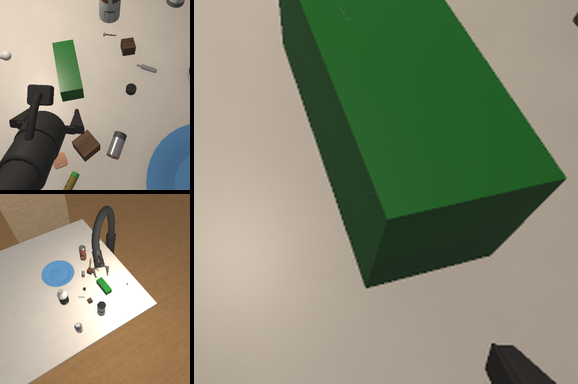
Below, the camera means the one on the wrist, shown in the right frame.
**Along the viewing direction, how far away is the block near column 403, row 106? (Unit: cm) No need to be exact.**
approximately 10 cm

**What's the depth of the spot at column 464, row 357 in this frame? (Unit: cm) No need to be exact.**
approximately 11 cm

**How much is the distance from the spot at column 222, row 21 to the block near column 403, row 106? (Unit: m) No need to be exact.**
approximately 0.14 m

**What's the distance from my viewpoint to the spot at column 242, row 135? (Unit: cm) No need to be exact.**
approximately 15 cm

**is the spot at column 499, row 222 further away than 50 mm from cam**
yes

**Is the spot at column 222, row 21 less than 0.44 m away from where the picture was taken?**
yes

